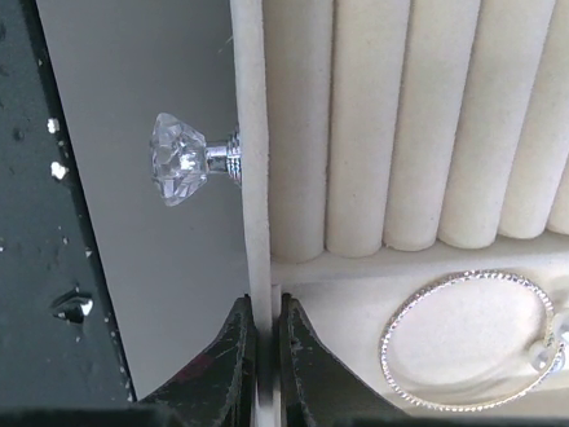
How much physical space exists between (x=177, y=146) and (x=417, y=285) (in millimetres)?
110

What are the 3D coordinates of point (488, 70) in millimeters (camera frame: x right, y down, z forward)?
(63, -44, 158)

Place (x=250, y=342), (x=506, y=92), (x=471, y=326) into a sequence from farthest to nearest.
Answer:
(x=471, y=326)
(x=506, y=92)
(x=250, y=342)

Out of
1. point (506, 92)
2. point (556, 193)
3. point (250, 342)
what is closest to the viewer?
point (250, 342)

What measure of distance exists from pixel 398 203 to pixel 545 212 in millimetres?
55

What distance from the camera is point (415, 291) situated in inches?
8.20

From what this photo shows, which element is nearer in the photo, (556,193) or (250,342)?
(250,342)

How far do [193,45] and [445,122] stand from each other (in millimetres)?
88

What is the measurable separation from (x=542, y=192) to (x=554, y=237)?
24 millimetres

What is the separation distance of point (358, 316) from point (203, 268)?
2.80 inches

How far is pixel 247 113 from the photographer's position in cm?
11.8

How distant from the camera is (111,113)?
0.597 ft

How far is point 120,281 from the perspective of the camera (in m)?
0.220

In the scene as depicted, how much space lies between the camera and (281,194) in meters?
0.164

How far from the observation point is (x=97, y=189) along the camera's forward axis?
0.643 ft

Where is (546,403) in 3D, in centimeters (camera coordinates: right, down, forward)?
(12.9, 9.3, 24.3)

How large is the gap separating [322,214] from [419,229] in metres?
0.036

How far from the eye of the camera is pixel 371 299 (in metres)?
0.207

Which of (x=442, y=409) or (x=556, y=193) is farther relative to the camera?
(x=442, y=409)

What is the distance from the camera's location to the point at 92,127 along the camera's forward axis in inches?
7.22

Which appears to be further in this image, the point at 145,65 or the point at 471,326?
the point at 471,326

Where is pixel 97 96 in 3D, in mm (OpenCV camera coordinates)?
(-65, -41, 178)

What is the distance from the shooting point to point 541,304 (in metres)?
0.220
